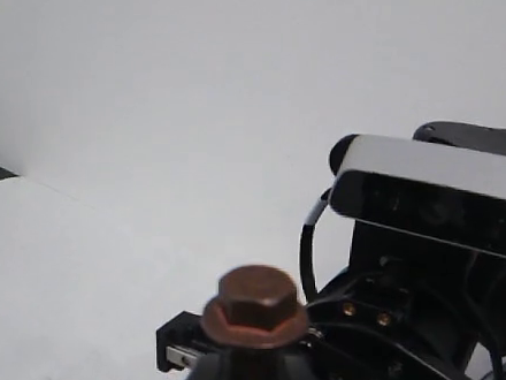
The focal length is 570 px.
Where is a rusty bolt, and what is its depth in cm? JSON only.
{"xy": [255, 313], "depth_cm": 9.8}
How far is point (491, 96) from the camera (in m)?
0.62
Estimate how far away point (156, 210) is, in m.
0.81
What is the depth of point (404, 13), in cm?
61.0
